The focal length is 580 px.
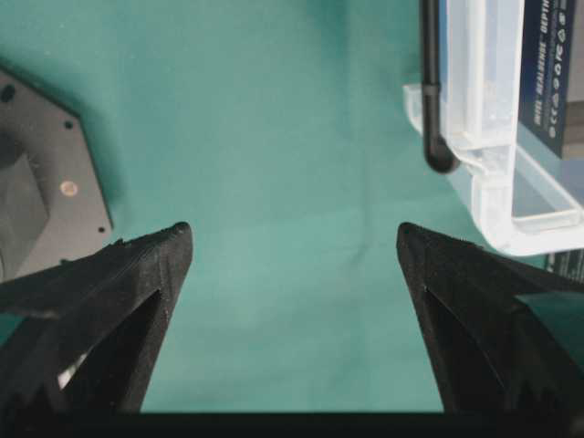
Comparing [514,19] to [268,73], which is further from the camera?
[268,73]

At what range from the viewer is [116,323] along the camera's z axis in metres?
0.128

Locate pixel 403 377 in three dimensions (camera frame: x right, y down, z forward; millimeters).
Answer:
(110, 148, 528)

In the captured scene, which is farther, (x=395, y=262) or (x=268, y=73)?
(x=395, y=262)

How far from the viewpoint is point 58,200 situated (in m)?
0.404

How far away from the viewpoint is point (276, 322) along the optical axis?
19.20 inches

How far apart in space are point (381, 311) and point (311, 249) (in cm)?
8.9

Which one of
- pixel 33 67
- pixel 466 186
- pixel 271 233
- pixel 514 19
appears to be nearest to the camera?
pixel 514 19

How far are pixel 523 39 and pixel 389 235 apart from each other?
0.183m

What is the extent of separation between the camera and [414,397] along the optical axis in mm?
540

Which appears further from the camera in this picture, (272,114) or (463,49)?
(272,114)

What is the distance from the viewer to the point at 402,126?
410 millimetres

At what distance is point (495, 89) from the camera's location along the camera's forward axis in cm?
23.2

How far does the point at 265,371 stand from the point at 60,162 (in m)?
0.252

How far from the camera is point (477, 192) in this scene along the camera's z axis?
258mm

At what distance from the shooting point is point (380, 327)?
19.59 inches

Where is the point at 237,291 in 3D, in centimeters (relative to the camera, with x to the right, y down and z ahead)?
(-3.6, 6.2, 46.9)

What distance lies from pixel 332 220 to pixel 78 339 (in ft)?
1.135

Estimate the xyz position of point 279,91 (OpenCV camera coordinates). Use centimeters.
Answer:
(-0.2, -8.3, 39.2)

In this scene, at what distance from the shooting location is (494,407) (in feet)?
0.390

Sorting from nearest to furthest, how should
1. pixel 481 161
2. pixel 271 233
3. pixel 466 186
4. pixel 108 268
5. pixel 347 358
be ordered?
pixel 108 268 < pixel 481 161 < pixel 466 186 < pixel 271 233 < pixel 347 358

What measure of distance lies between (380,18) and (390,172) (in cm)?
11.0

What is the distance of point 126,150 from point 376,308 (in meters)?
0.240
